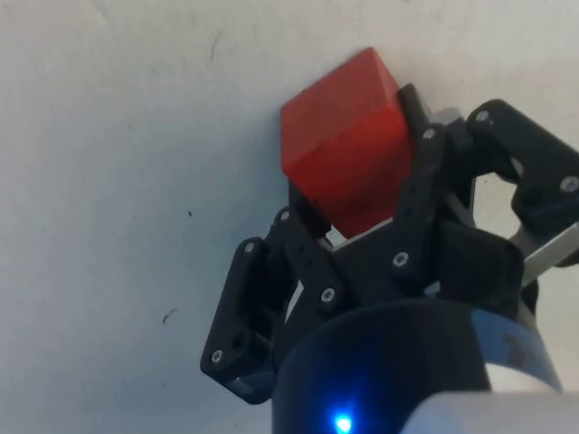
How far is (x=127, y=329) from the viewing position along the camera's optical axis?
0.358 m

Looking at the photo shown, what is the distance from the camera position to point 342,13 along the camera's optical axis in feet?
0.777

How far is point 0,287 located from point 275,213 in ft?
0.541

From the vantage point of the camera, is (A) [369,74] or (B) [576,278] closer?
(A) [369,74]

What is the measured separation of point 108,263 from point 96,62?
11.9 cm

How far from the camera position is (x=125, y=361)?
37.7 cm

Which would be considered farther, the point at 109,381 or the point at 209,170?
the point at 109,381

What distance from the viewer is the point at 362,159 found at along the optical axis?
221mm

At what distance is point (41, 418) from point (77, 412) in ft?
0.090

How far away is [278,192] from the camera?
0.293 meters

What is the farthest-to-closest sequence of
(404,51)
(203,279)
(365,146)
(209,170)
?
(203,279) > (209,170) > (404,51) > (365,146)

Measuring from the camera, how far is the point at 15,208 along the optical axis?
0.296 meters

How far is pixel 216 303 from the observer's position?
0.344 metres

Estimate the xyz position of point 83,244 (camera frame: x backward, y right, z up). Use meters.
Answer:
(-0.313, -0.110, -0.015)

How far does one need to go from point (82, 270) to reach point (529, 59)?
0.821 feet

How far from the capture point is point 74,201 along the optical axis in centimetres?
29.4

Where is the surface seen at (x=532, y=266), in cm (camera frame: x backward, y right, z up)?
(-15.1, 6.3, -1.3)

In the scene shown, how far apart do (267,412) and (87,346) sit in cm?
13.7

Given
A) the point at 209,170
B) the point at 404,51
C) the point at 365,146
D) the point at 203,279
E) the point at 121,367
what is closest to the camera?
the point at 365,146

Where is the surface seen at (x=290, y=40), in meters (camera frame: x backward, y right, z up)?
(-0.243, 0.001, 0.074)

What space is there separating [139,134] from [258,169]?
0.190ft

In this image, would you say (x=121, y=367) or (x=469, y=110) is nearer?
(x=469, y=110)

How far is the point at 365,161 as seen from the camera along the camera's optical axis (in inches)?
8.72
